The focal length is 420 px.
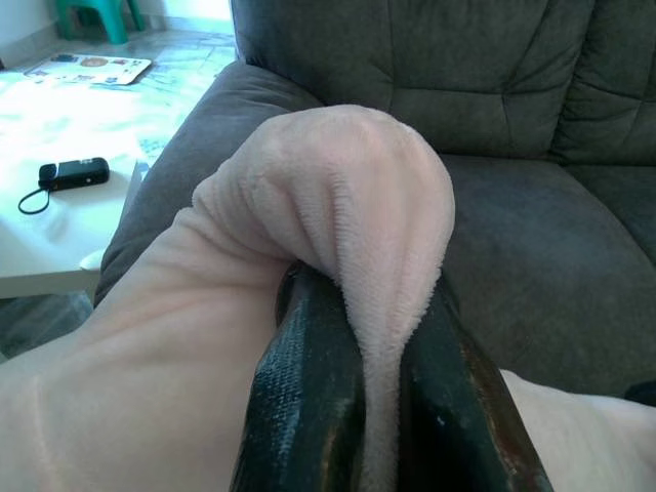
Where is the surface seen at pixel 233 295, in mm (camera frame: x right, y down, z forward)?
(-28, 16, 118)

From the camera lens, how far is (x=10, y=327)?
0.97 m

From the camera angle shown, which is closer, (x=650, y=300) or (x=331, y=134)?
(x=331, y=134)

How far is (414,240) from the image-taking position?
0.07 meters

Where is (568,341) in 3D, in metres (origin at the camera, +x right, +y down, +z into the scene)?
(0.300, 0.127, 0.514)

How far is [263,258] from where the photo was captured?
0.364ft

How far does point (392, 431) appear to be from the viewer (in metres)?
0.06

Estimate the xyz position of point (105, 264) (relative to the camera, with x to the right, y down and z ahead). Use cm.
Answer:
(-22.2, 2.4, 40.7)

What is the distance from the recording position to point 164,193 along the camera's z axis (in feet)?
1.48

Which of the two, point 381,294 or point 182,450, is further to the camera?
point 182,450

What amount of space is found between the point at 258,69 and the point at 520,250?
0.56m

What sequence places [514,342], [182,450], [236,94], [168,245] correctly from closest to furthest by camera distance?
1. [182,450]
2. [168,245]
3. [514,342]
4. [236,94]

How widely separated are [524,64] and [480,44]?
0.10 metres

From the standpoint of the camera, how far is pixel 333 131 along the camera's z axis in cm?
7.6

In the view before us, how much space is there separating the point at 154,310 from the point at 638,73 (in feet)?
3.41

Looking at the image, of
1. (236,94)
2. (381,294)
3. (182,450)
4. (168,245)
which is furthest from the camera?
(236,94)

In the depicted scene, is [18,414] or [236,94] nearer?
[18,414]

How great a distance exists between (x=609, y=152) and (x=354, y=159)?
1021mm

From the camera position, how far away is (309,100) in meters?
0.76

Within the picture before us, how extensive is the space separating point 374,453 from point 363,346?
0.053ft

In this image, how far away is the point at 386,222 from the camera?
0.07 metres

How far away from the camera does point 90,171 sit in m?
0.83
